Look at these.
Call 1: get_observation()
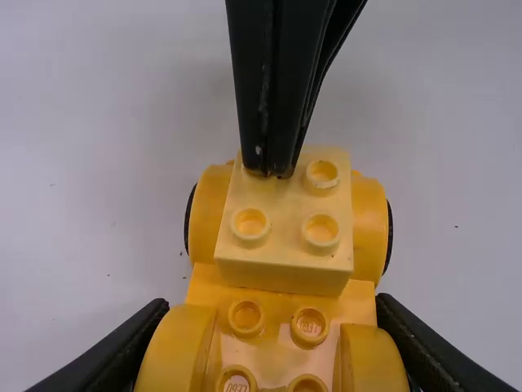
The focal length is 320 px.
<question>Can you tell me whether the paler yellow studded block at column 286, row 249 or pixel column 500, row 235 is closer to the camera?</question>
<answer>The paler yellow studded block at column 286, row 249.</answer>
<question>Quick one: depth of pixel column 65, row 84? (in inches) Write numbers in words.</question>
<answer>Seven inches.</answer>
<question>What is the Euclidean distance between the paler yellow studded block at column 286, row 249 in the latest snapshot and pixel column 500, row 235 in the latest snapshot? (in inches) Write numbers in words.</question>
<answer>Four inches.</answer>
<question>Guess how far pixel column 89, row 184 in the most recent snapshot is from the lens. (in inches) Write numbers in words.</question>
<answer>Five inches.</answer>
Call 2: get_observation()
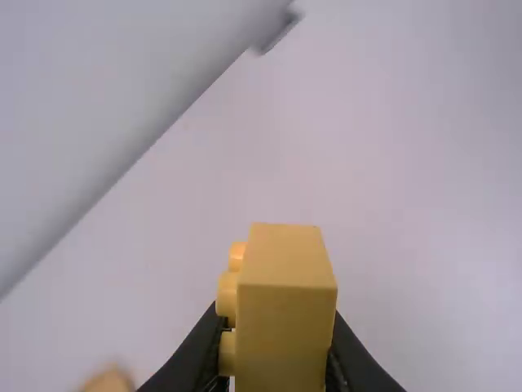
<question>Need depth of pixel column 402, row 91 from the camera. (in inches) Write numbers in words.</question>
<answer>Eleven inches.</answer>
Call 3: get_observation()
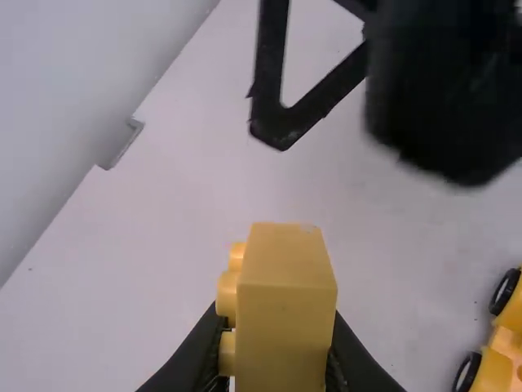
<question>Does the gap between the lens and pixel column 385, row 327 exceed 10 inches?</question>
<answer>No.</answer>
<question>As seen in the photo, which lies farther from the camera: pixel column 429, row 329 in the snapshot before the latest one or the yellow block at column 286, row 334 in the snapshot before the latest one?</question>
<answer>Pixel column 429, row 329 in the snapshot before the latest one.</answer>
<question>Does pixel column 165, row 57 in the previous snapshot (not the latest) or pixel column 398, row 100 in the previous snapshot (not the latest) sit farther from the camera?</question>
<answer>Pixel column 165, row 57 in the previous snapshot (not the latest).</answer>
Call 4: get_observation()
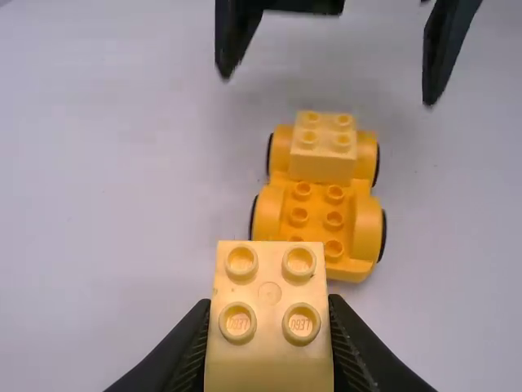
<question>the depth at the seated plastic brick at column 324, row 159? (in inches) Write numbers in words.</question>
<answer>Six inches.</answer>
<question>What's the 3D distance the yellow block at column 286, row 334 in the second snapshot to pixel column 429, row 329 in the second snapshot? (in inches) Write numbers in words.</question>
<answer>Eight inches.</answer>
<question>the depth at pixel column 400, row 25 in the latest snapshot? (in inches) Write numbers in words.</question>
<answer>Thirteen inches.</answer>
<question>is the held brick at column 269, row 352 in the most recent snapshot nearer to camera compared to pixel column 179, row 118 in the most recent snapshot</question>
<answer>Yes.</answer>
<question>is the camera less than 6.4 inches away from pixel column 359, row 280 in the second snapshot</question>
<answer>No.</answer>
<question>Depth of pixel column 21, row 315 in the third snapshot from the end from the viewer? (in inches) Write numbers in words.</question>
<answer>Sixteen inches.</answer>
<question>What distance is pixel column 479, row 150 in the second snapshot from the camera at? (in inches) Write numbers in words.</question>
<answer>Nine inches.</answer>
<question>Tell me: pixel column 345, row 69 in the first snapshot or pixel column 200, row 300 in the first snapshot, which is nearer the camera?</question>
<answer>Pixel column 200, row 300 in the first snapshot.</answer>
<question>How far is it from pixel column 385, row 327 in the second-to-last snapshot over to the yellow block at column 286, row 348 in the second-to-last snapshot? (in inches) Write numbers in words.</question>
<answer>Six inches.</answer>
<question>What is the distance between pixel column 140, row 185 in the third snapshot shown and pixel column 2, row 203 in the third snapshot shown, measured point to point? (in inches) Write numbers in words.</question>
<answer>Six inches.</answer>
